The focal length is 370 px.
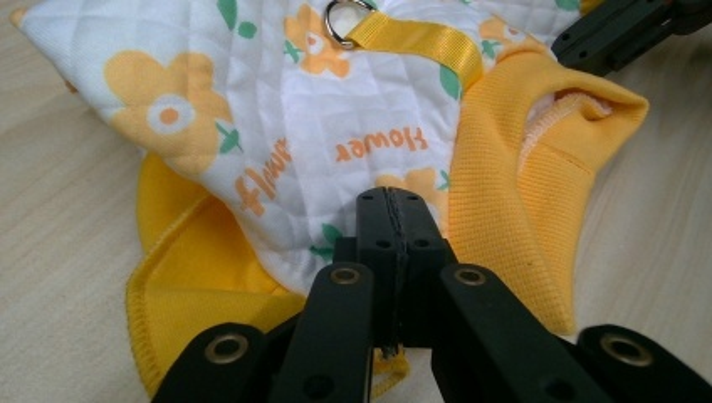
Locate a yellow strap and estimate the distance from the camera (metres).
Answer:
(415, 39), 0.124 metres

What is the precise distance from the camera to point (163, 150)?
7.7cm

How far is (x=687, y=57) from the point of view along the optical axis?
0.21 metres

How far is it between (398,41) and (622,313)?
12.5cm

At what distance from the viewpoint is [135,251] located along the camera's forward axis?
10.1 centimetres

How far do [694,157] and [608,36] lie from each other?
0.08 m

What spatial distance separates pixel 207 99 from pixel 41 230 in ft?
0.23

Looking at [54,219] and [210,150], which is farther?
[54,219]

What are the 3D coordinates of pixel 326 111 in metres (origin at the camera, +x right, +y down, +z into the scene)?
(-0.009, -0.028, 0.111)

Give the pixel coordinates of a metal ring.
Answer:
(340, 19)

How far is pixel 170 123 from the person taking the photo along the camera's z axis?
3.02 inches

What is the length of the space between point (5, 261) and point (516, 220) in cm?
13.8

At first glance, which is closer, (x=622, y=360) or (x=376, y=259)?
(x=622, y=360)

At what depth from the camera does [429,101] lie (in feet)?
0.35

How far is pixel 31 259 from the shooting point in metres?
0.10

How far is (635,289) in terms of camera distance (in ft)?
0.44

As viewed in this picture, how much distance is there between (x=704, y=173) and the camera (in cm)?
16.9

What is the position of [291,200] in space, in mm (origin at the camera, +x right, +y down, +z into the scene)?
(-17, 0, 93)
